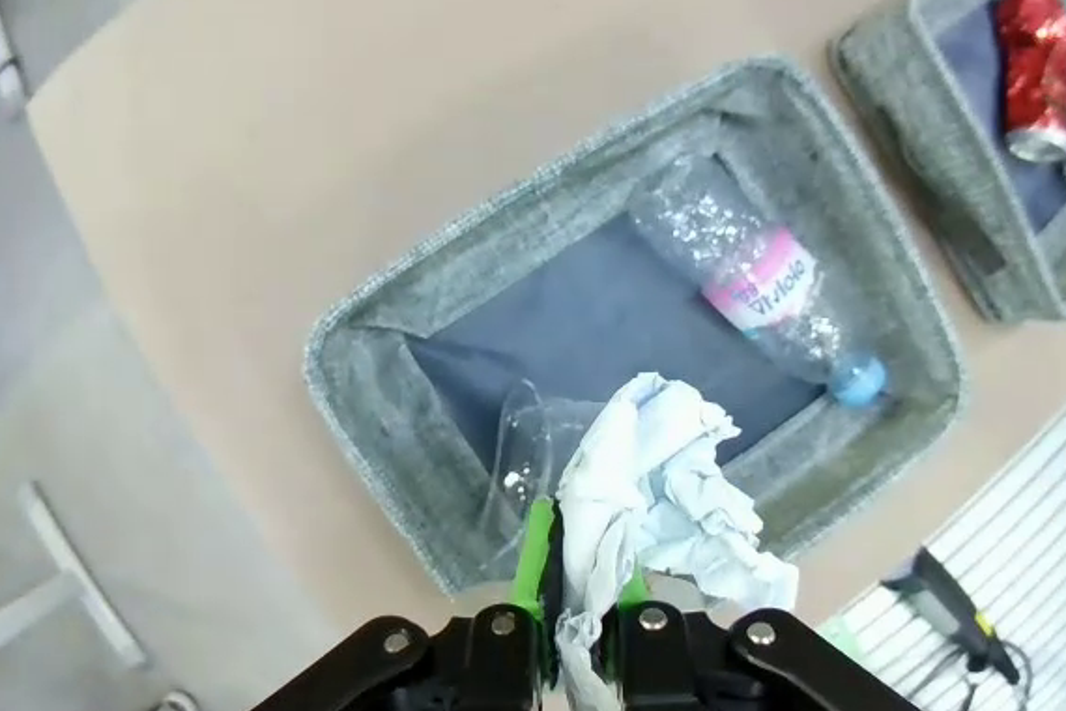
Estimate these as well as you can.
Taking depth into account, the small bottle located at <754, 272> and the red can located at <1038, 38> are 11.7 inches apart.
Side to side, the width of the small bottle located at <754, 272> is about 2.1 inches.
